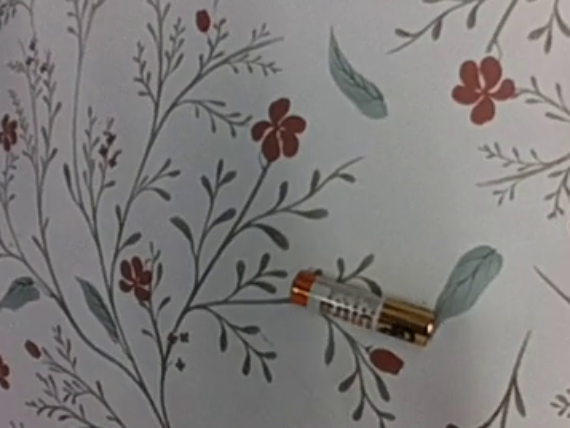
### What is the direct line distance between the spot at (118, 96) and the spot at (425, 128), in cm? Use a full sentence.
Taking depth into account, the spot at (118, 96) and the spot at (425, 128) are 10.9 cm apart.

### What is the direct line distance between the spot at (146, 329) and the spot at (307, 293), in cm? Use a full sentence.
Taking depth into account, the spot at (146, 329) and the spot at (307, 293) are 6.7 cm apart.

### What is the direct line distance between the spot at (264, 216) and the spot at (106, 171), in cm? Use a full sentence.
Taking depth into account, the spot at (264, 216) and the spot at (106, 171) are 6.5 cm apart.

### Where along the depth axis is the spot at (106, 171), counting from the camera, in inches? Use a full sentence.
The distance from the camera to the spot at (106, 171) is 7.6 in.

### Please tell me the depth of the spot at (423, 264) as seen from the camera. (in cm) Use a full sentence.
From the lens, the spot at (423, 264) is about 15.5 cm away.

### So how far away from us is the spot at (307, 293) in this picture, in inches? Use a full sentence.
The z-distance from the camera to the spot at (307, 293) is 6.2 in.

